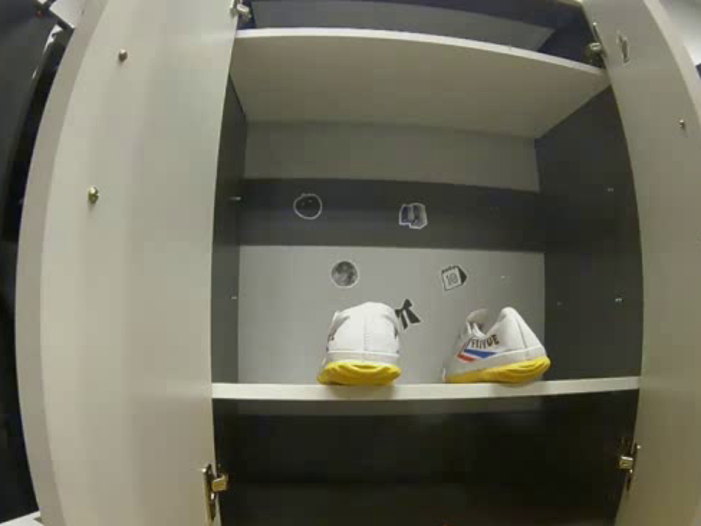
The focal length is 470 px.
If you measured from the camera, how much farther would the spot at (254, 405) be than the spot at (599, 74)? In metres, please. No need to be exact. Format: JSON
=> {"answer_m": 0.12}
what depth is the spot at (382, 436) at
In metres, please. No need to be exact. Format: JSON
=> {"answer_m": 0.60}
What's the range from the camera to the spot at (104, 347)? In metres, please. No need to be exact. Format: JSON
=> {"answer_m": 0.20}
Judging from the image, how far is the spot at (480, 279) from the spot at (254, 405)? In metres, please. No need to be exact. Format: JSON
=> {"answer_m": 0.40}
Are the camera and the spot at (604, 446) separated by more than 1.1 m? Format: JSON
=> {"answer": false}
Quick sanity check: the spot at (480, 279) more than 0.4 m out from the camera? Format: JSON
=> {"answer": true}
